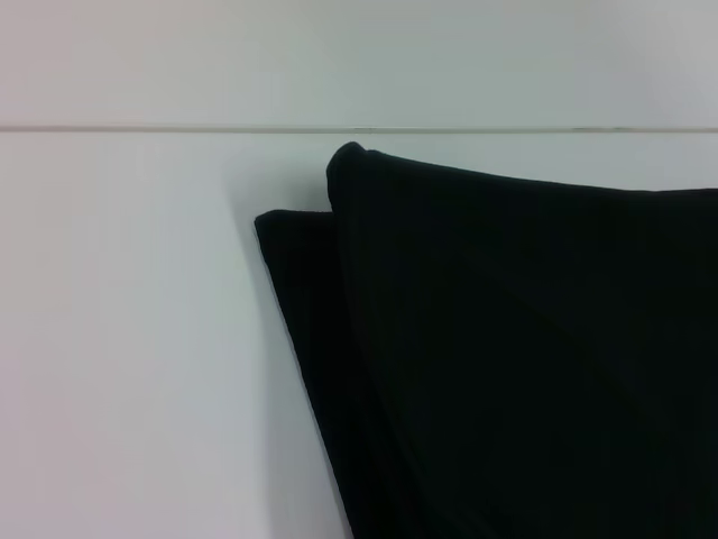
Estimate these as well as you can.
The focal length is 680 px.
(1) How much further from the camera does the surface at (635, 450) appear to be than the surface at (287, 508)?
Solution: 5.2 centimeters.
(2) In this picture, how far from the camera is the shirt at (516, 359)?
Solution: I'd estimate 27.4 centimeters.
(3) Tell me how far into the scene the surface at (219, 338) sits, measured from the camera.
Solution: It's 24.1 centimeters away.
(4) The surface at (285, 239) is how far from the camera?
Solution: 27.5 centimeters or so.
